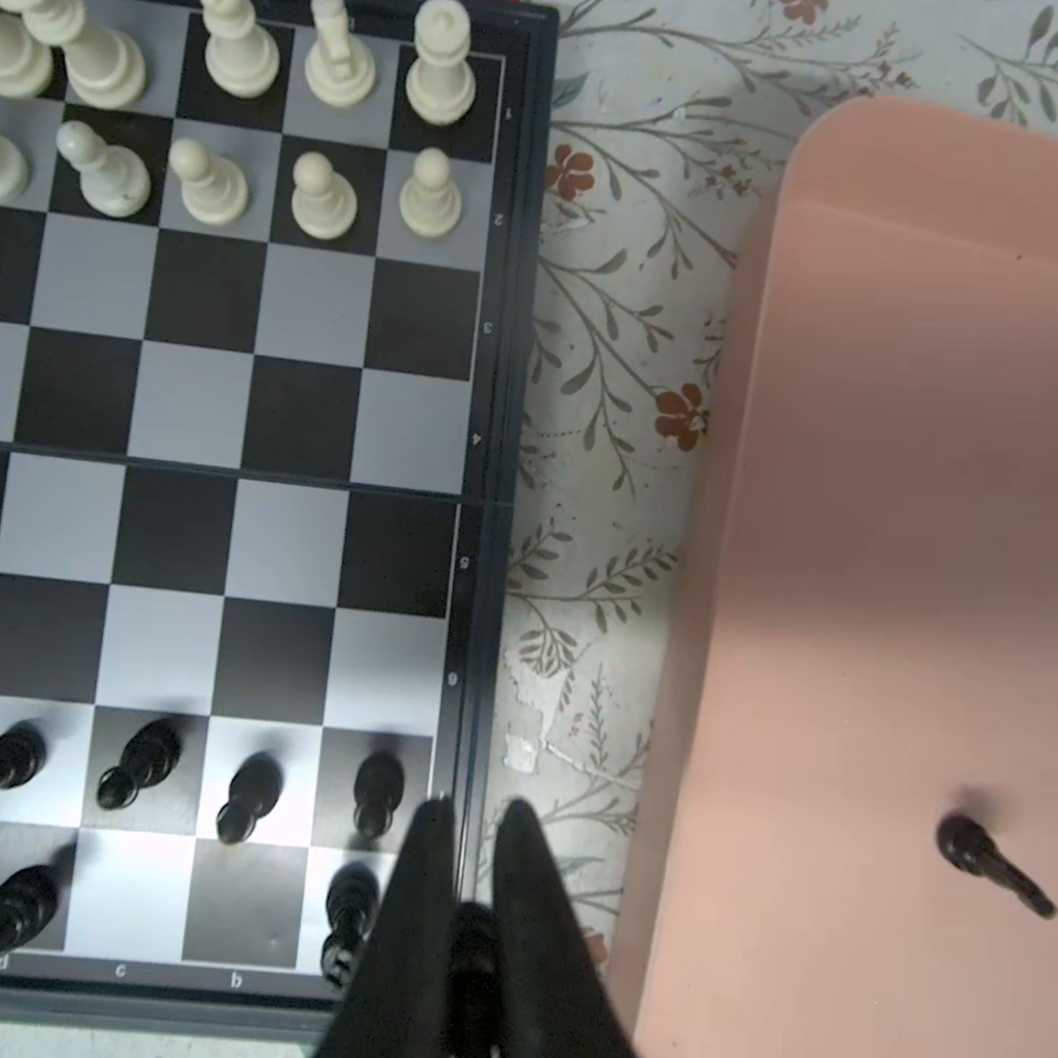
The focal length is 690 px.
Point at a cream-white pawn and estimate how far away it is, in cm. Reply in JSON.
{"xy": [209, 176], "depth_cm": 15.9}
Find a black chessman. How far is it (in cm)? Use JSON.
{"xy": [24, 904], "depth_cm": 15.8}
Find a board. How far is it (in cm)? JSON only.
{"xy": [72, 471], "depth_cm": 16.9}
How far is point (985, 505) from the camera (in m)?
0.203
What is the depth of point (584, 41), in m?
0.207
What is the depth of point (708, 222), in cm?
20.6
